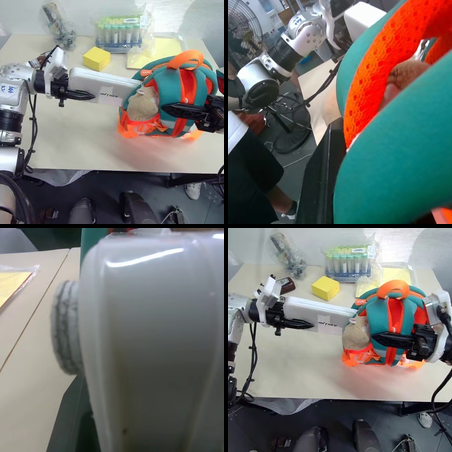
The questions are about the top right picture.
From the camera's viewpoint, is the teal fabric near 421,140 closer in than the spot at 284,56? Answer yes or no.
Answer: Yes
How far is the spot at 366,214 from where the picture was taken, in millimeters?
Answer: Approximately 54 millimeters
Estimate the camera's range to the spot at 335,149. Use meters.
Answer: Approximately 0.07 meters
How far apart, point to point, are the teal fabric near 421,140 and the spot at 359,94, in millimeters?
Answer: Approximately 23 millimeters
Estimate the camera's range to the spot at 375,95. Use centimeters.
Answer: Approximately 6 centimeters
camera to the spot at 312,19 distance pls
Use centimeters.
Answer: Approximately 31 centimeters
